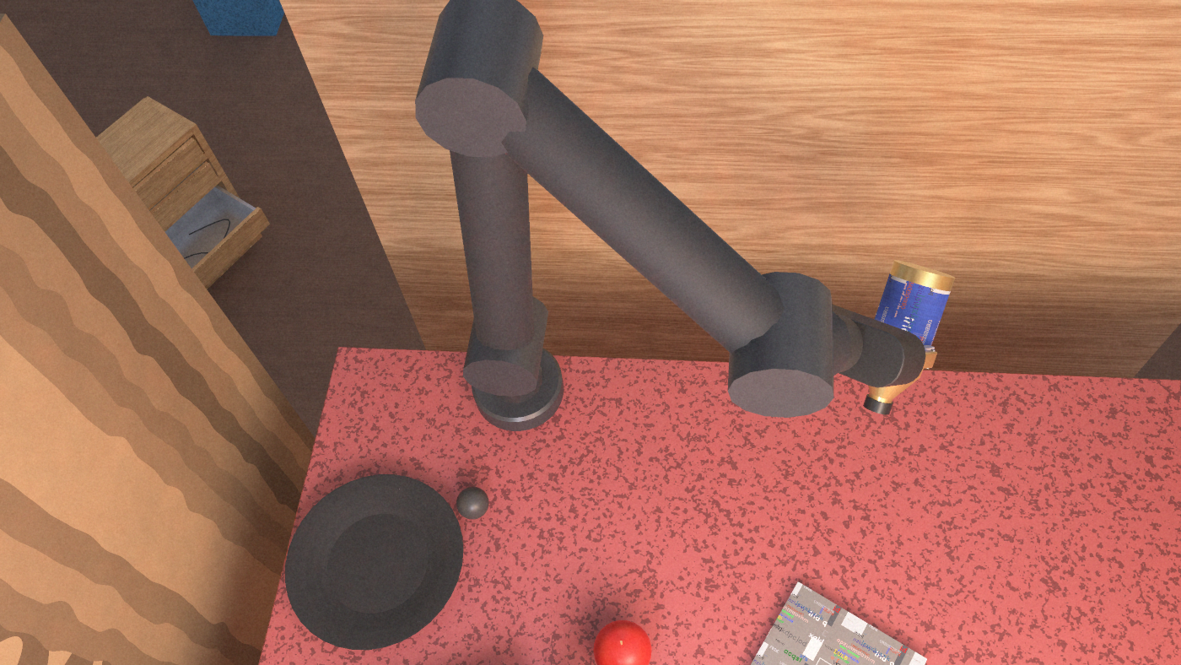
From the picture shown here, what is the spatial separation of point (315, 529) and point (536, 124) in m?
0.649

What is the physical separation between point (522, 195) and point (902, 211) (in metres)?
0.688

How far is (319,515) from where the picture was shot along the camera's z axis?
3.880ft

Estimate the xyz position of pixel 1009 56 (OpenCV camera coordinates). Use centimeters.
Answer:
(48.4, -31.9, 110.8)

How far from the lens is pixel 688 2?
1.081m

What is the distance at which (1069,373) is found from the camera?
5.581 feet

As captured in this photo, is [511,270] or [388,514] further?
[388,514]

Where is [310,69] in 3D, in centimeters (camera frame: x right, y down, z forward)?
(-35.6, -33.3, 121.8)

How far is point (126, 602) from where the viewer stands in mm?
1091

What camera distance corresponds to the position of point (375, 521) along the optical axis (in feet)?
3.894

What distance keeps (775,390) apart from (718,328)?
0.237 feet

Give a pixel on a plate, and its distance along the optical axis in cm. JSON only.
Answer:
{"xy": [374, 562], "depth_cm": 116.0}

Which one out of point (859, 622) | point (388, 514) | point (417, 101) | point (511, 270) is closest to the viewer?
point (417, 101)

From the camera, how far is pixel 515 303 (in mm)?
1031

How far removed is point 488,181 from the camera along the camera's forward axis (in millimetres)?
849

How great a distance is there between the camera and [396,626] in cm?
110.9

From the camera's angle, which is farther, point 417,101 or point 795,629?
point 795,629

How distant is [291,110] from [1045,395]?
224.6cm
